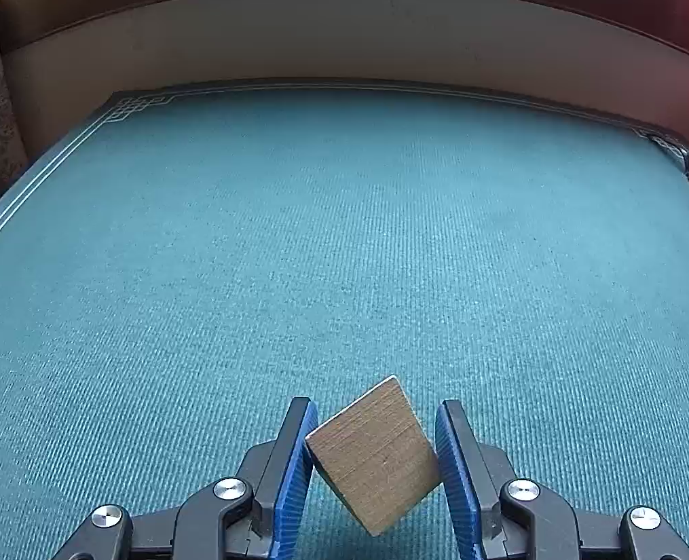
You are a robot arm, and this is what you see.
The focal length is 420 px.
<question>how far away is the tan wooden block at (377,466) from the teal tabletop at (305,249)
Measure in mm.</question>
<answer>146 mm.</answer>
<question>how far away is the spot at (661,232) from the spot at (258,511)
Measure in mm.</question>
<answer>322 mm.</answer>
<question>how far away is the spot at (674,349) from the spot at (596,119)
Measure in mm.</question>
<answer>359 mm.</answer>
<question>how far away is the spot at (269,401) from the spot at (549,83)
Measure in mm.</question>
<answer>481 mm.</answer>
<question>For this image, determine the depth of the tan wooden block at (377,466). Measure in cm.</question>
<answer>10.1 cm.</answer>
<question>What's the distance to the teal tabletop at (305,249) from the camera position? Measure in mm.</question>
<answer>228 mm.</answer>
